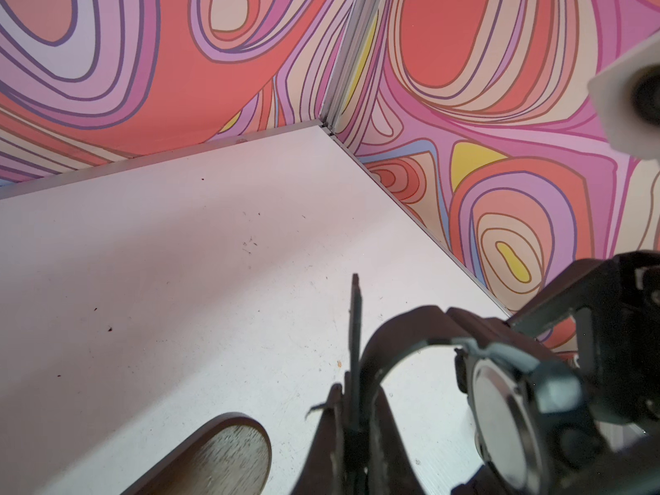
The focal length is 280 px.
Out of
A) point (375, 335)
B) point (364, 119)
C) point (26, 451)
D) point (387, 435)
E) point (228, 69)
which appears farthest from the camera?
point (364, 119)

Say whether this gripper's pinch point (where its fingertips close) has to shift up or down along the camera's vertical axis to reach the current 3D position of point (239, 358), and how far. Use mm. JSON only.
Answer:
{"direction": "down", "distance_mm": 68}

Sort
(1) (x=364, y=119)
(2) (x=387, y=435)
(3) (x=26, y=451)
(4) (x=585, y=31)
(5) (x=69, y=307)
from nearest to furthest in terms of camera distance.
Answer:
(2) (x=387, y=435)
(3) (x=26, y=451)
(5) (x=69, y=307)
(4) (x=585, y=31)
(1) (x=364, y=119)

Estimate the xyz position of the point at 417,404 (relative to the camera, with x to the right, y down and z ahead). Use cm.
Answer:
(11.6, 19.3, 35.8)

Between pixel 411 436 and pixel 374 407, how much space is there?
320 mm

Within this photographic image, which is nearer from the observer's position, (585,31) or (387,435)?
(387,435)

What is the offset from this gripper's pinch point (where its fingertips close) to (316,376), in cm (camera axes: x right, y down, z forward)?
(-2.3, 9.7, 24.4)

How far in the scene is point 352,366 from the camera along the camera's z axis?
8.5cm

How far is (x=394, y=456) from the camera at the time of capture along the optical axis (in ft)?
0.207

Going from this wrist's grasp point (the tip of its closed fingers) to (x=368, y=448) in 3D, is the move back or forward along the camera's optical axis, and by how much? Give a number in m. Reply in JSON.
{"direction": "back", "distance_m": 0.028}

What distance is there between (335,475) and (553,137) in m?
0.531

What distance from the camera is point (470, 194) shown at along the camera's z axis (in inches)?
21.08

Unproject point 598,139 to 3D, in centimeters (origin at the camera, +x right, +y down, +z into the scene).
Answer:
(38.8, -14.6, 36.5)

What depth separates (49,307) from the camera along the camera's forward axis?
299 mm

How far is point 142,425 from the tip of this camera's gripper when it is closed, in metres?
0.270

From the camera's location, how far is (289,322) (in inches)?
14.44

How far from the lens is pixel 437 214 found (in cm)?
61.0

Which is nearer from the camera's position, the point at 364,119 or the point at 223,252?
the point at 223,252

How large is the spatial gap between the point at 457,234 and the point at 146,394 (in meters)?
0.575

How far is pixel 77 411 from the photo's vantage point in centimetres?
26.3

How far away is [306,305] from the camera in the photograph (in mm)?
388

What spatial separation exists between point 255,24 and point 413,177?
396 millimetres

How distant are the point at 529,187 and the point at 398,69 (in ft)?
1.075

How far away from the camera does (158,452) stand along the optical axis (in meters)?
0.263

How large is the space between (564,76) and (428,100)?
0.707 feet

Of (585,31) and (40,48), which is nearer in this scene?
(40,48)

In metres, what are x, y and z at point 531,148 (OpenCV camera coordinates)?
(0.334, -0.154, 0.429)
